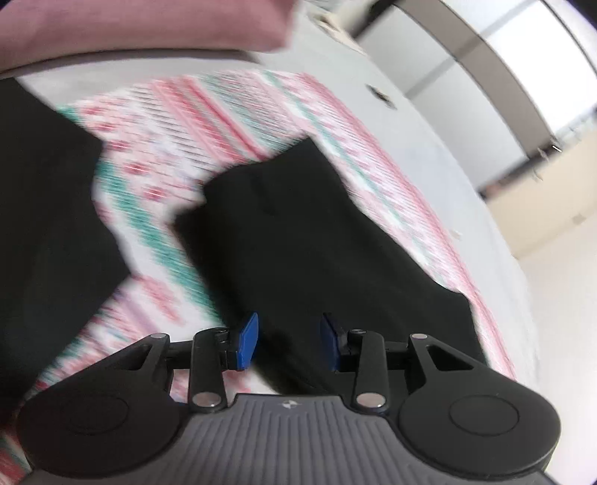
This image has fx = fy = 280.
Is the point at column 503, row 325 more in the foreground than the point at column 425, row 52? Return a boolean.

True

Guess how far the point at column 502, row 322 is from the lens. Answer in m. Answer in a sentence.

That's 0.536 m.

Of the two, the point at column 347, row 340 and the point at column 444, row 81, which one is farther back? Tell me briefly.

the point at column 444, row 81

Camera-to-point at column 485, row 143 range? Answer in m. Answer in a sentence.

I'd say 1.442 m.

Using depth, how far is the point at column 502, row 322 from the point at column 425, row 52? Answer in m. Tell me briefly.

Approximately 1.807 m.

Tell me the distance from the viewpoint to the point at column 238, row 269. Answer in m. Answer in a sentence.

It's 0.175 m away.

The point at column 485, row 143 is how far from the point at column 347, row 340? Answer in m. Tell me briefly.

Estimated: 2.009 m.

